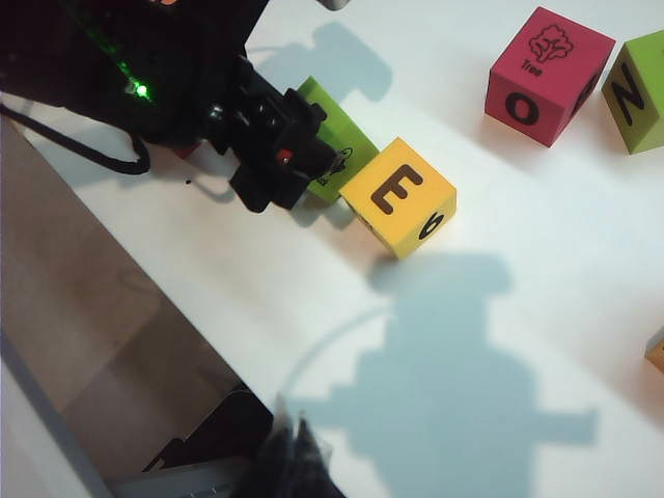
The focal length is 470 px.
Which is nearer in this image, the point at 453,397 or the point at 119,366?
the point at 453,397

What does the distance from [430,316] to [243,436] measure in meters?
0.76

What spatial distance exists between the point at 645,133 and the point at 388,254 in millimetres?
168

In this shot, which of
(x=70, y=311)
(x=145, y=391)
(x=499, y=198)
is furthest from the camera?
(x=70, y=311)

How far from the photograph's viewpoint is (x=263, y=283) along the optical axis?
339mm

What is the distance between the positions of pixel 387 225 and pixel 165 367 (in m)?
1.06

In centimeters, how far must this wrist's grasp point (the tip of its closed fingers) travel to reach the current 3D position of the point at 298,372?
22.7

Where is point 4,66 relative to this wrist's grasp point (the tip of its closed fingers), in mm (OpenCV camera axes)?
(-108, -100, 69)

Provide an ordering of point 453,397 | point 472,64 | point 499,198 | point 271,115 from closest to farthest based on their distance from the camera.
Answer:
point 271,115 → point 453,397 → point 499,198 → point 472,64

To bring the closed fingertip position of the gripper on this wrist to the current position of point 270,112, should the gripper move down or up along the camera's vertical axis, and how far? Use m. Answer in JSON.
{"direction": "up", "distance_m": 0.098}

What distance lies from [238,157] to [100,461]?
121.8 cm

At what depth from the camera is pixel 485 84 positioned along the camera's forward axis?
336 millimetres

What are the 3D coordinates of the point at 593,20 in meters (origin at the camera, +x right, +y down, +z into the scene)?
(0.178, -0.158, 0.328)

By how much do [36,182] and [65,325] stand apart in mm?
462

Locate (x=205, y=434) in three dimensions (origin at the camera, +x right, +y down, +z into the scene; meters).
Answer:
(-0.270, 0.381, 0.967)

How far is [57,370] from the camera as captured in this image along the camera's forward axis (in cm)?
124.6

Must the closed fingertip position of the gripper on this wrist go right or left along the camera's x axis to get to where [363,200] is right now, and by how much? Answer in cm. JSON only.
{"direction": "right", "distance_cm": 2.4}

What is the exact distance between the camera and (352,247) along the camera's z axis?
33.0 cm

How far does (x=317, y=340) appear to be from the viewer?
0.32 m

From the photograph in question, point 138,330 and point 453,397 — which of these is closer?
point 453,397

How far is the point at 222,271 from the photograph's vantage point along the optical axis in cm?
34.9

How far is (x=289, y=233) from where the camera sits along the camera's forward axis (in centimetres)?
34.3

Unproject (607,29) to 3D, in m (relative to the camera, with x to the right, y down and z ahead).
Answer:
(0.185, -0.150, 0.325)

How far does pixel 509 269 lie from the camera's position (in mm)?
302

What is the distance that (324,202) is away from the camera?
1.125 feet

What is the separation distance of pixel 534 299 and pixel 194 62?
0.765ft

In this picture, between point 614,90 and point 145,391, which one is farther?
point 145,391
